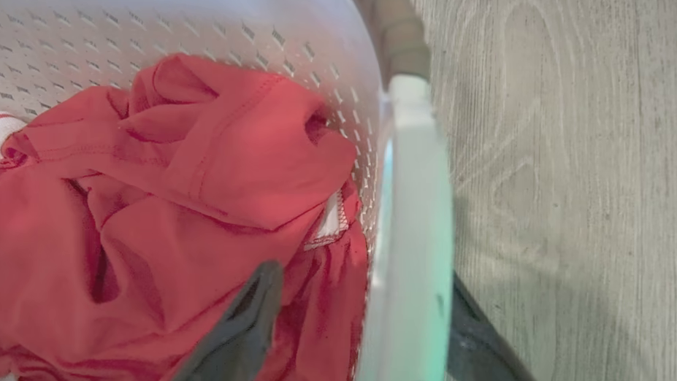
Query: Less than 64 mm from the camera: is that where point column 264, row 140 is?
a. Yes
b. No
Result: b.
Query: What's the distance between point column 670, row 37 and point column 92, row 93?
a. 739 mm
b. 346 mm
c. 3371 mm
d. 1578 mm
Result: b.
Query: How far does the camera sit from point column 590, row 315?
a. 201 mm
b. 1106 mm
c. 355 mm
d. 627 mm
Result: a.
